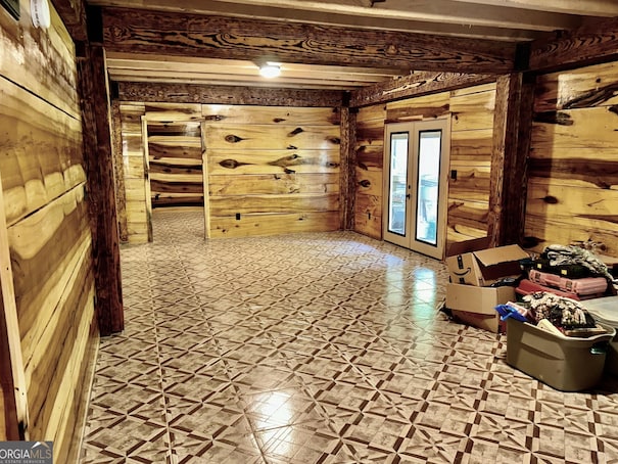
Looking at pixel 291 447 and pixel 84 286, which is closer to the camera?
pixel 291 447

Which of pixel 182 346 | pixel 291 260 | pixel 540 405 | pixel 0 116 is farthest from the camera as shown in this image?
pixel 291 260

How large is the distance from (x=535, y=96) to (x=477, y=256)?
1.77m

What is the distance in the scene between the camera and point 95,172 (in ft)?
10.7

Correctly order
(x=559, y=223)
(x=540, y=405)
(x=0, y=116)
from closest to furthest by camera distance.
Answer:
(x=0, y=116), (x=540, y=405), (x=559, y=223)

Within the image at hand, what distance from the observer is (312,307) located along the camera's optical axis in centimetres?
401

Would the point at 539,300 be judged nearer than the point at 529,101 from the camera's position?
Yes

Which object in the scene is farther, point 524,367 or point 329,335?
point 329,335

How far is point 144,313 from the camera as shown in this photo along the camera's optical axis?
3884mm

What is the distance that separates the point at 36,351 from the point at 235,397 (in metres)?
1.37

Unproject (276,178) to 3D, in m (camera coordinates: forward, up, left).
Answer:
(7.31, 0.88, 0.54)

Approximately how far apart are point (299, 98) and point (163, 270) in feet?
11.6

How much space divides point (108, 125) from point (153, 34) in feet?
2.39

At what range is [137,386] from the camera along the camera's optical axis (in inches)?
105

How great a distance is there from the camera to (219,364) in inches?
116

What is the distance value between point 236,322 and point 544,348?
88.7 inches

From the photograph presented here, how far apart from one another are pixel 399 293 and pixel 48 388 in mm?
3333

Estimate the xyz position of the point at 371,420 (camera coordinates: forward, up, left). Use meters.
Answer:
(2.32, -0.98, -0.33)

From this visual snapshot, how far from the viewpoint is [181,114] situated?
6.68 metres

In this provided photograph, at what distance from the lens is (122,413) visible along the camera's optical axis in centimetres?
239

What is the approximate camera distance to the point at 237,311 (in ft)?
12.9

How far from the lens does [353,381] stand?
2714 mm

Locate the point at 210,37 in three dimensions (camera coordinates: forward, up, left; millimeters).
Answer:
(3223, 1411, 711)
